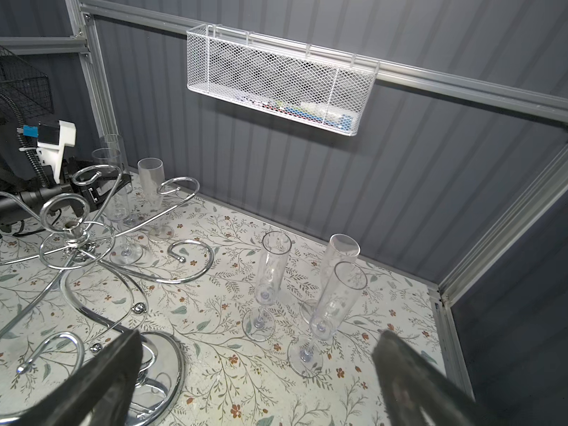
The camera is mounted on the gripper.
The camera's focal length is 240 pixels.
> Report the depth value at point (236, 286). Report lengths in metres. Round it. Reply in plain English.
Point (236, 286) is at a depth of 0.58 metres.
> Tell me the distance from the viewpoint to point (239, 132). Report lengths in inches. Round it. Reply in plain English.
Point (239, 132) lies at roughly 27 inches from the camera.
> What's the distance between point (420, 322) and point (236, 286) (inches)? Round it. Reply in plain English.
Straight-line distance, point (420, 322) to point (236, 286): 18 inches.
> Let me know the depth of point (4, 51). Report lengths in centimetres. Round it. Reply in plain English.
Measured from the camera, point (4, 51) is 48 centimetres away.
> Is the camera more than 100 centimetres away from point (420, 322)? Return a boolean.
false
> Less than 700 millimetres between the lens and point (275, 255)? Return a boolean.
true
